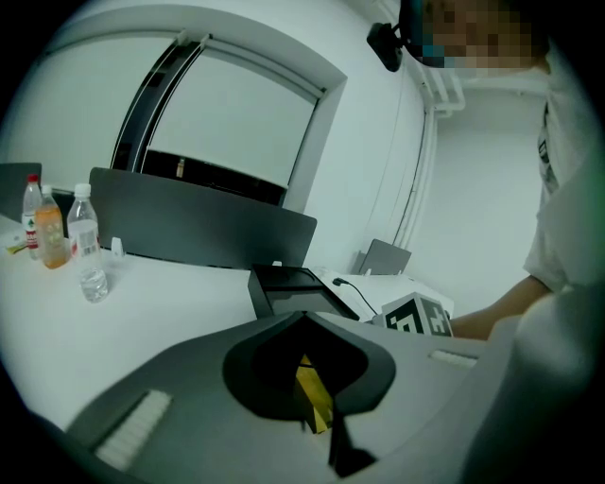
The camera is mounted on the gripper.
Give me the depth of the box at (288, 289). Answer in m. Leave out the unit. 0.352
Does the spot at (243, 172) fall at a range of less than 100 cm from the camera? Yes
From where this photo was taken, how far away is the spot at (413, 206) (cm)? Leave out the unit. 110.6
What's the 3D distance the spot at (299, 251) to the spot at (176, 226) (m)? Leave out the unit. 0.425
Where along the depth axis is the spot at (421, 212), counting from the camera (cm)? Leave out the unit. 117.3
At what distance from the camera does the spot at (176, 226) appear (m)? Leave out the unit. 0.330
